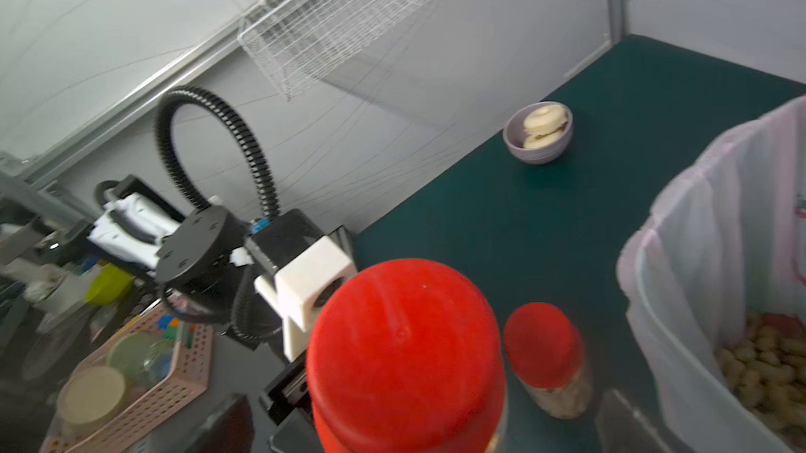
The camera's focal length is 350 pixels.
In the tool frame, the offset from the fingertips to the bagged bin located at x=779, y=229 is 25.5 cm right, 3.7 cm down and 16.2 cm forward.
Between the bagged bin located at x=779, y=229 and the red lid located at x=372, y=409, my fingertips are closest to the red lid.
